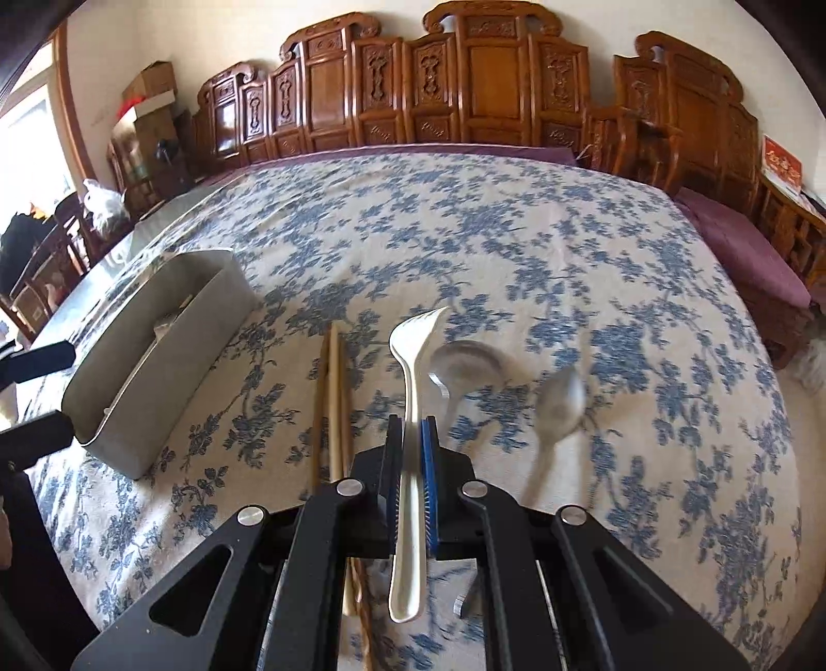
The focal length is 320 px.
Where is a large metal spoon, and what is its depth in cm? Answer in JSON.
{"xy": [463, 366], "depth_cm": 19.8}
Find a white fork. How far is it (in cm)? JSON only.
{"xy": [408, 338], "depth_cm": 15.4}
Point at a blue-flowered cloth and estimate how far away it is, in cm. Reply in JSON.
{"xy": [560, 266], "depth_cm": 25.9}
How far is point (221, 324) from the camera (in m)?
0.227
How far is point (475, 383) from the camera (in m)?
0.189
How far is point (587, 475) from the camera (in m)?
0.141
